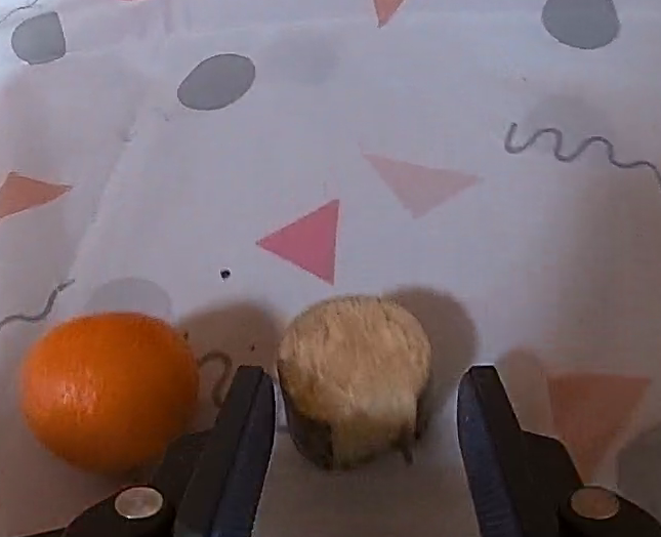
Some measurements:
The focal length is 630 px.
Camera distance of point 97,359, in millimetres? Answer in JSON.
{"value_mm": 126}

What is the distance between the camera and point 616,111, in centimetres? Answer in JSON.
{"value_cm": 18.9}

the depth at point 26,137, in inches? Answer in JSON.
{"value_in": 9.1}

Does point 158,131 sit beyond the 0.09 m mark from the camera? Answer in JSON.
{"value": true}

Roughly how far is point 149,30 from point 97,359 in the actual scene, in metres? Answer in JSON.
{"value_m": 0.173}

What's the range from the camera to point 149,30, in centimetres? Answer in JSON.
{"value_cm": 24.7}

